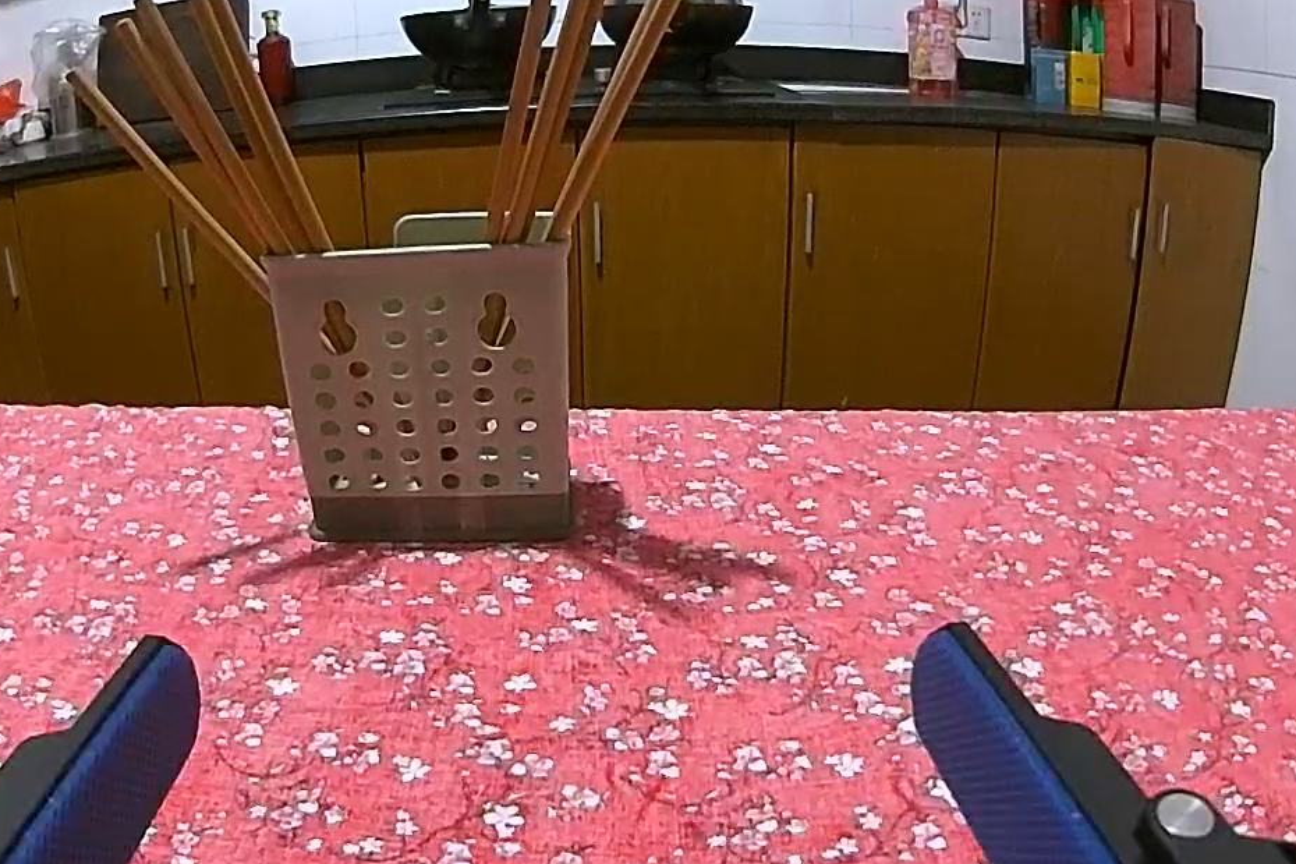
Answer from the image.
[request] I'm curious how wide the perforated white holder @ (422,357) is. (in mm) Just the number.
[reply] 127
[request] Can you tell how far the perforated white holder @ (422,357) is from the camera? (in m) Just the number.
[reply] 0.366
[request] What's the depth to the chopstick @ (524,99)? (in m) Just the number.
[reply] 0.298
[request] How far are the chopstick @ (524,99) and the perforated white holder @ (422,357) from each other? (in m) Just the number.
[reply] 0.122
